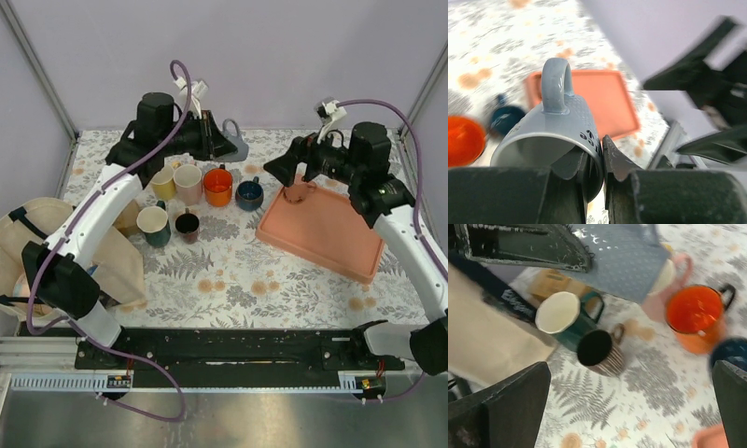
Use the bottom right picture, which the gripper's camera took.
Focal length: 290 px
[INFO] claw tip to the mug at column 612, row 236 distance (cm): 9.6
